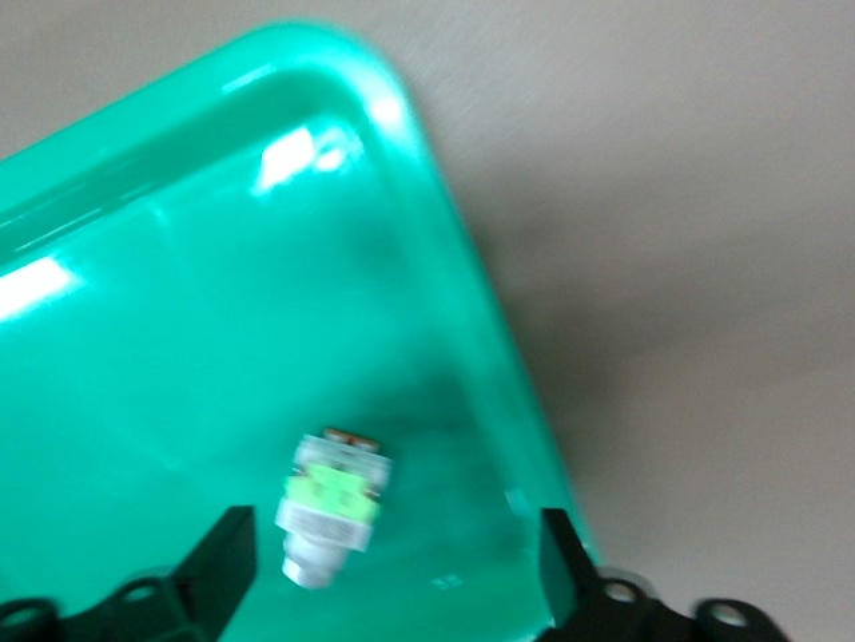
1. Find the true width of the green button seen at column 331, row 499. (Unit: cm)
3.9 cm.
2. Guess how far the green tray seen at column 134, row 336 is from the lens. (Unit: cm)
22.6 cm.
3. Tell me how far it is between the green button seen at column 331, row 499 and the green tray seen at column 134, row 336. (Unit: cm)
11.3 cm.
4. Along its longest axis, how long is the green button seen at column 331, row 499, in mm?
69 mm.
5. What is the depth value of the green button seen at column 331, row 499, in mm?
213 mm.
